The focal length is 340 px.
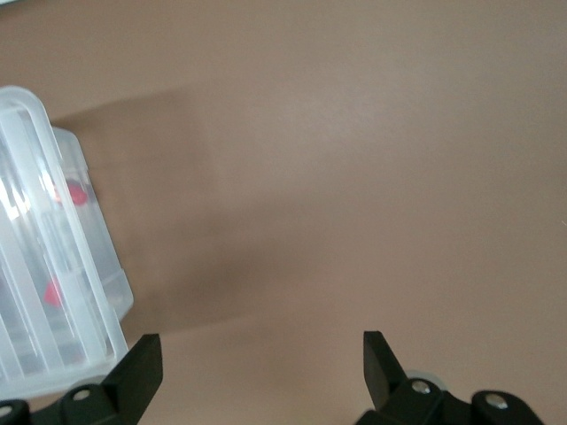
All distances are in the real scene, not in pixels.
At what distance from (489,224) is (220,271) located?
1.577 ft

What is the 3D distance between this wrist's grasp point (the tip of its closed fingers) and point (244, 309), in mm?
486

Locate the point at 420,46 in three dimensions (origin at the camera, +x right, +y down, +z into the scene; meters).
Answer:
(0.217, -0.270, 0.548)

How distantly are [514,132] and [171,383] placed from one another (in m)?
0.766

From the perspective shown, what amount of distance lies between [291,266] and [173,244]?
0.216 m

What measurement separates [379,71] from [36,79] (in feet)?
1.898

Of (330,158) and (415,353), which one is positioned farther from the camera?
(415,353)

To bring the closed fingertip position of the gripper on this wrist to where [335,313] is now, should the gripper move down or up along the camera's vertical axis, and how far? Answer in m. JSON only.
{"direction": "down", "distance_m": 0.123}

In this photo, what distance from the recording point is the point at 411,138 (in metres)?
0.572

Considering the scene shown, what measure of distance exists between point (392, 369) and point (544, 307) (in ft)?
2.178

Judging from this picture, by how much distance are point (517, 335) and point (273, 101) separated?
60.6cm

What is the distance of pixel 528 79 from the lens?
1.800 feet

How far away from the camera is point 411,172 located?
581 mm

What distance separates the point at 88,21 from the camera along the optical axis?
561 mm

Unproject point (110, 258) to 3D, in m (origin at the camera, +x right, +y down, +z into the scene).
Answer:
(-0.299, 0.077, 0.581)

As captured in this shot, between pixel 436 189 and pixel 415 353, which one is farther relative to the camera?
pixel 415 353

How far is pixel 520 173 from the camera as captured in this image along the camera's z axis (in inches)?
22.55

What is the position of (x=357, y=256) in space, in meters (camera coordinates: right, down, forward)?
(0.127, 0.075, 0.608)

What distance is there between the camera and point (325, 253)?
61.0 cm

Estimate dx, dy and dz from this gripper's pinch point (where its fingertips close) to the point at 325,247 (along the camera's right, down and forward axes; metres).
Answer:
(0.081, 0.000, 0.444)

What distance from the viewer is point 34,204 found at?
1.440 ft

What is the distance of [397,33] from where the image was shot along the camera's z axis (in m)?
0.546

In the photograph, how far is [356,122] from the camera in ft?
1.876

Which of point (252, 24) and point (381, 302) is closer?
point (252, 24)

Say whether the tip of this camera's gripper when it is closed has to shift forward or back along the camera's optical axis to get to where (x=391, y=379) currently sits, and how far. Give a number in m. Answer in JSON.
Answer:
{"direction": "back", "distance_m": 0.051}
